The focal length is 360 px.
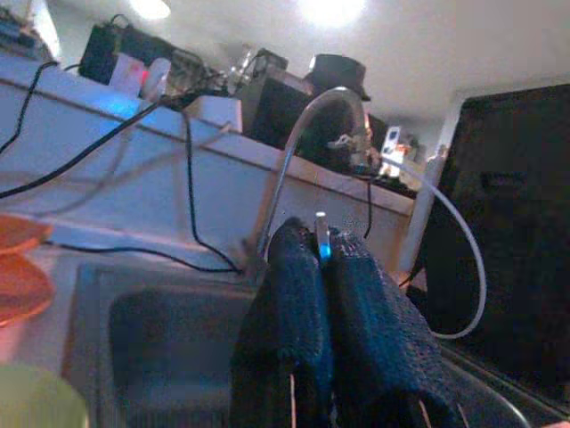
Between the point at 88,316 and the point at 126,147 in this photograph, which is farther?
the point at 126,147

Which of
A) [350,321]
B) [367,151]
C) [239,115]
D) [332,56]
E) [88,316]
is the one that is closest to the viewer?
[350,321]

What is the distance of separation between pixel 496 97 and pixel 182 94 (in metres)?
0.542

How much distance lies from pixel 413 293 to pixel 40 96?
26.10 inches

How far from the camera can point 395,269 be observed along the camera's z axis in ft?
2.596

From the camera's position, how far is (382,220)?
2.558 feet

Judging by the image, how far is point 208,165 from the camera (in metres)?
0.581

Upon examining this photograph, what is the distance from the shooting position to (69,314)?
0.348m

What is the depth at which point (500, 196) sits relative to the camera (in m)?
0.583

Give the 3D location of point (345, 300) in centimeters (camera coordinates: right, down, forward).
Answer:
(1.1, 1.6, 6.6)

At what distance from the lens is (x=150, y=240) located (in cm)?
56.0

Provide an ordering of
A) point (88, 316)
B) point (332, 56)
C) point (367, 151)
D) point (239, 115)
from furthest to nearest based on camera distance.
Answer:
point (332, 56), point (239, 115), point (367, 151), point (88, 316)

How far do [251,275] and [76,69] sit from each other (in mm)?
404

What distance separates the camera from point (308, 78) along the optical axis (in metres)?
0.868

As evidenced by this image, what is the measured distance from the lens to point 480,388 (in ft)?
1.542

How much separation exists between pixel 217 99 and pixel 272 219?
213 mm

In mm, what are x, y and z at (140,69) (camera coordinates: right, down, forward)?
(-221, -224, 546)

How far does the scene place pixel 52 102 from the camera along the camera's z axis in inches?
18.22

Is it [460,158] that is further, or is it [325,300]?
[460,158]

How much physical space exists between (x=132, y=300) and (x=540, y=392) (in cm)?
55.1

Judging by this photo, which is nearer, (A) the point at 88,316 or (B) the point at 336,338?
(B) the point at 336,338

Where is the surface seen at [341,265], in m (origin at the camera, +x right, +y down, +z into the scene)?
(0.012, 0.010, 0.075)

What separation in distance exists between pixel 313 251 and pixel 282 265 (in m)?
0.012
